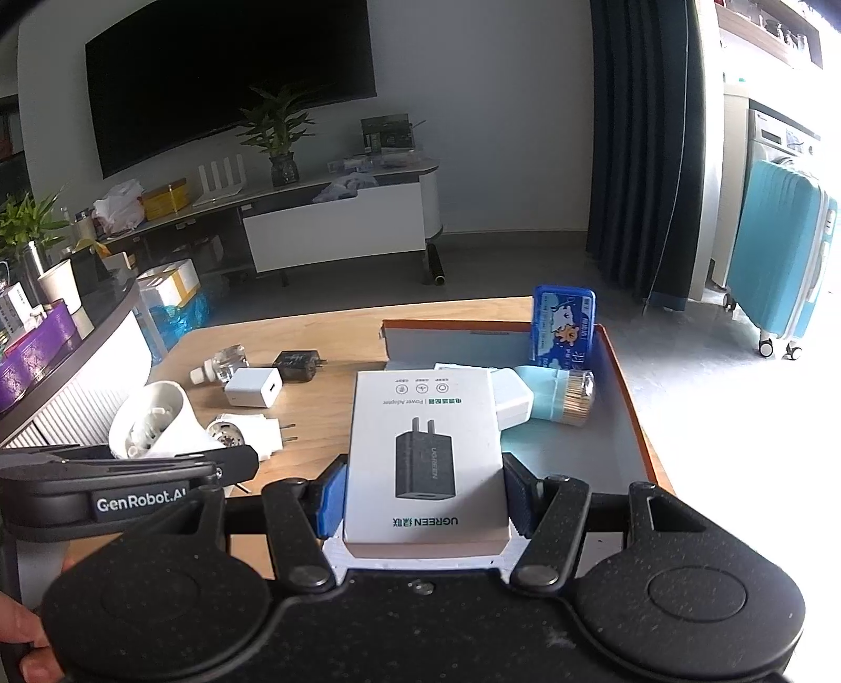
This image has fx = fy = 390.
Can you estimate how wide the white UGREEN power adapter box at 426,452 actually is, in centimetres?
4.8 centimetres
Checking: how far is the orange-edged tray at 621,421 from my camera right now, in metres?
0.277 metres
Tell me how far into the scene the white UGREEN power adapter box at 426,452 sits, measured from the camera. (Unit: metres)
0.122 metres
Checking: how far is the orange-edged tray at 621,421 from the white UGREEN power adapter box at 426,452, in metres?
0.217 metres
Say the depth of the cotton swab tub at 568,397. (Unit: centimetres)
29.3 centimetres
